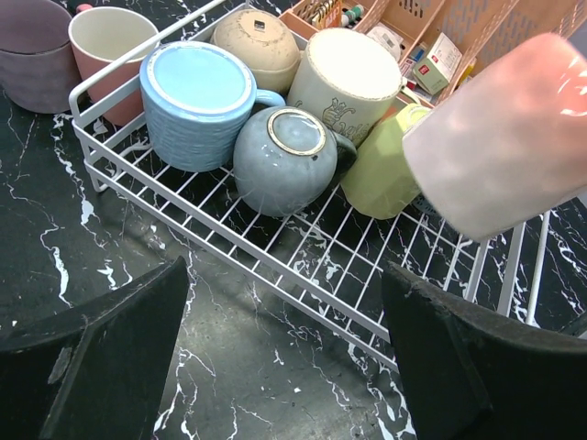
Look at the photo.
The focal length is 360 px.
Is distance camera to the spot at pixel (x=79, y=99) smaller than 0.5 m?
yes
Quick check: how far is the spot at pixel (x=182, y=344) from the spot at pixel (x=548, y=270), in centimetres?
50.6
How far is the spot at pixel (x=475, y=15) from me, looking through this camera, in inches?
22.7
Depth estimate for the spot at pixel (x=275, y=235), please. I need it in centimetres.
37.4
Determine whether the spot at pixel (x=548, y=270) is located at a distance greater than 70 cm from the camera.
no
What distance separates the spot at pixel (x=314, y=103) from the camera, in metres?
0.346
